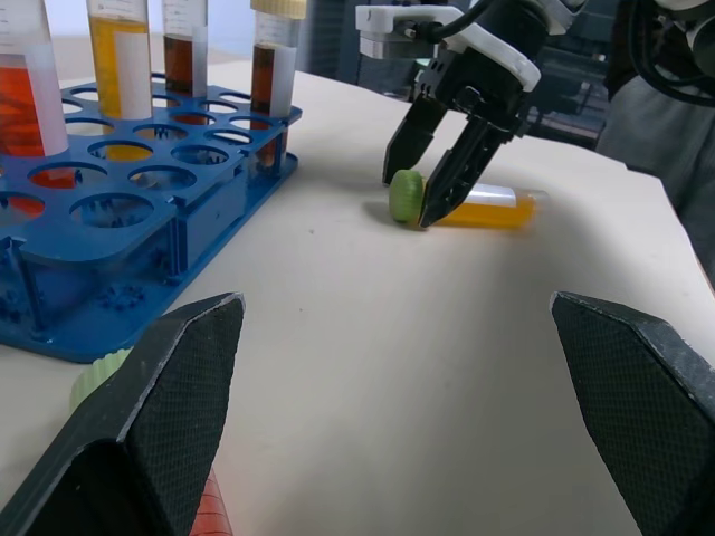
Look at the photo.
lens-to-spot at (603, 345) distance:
0.080 m
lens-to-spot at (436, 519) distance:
0.139 m
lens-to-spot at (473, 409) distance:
0.179 m
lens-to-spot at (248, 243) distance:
0.260 m
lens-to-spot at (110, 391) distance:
0.061 m
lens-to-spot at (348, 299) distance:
0.228 m
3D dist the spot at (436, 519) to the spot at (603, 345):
0.089 m
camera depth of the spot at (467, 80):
0.269 m
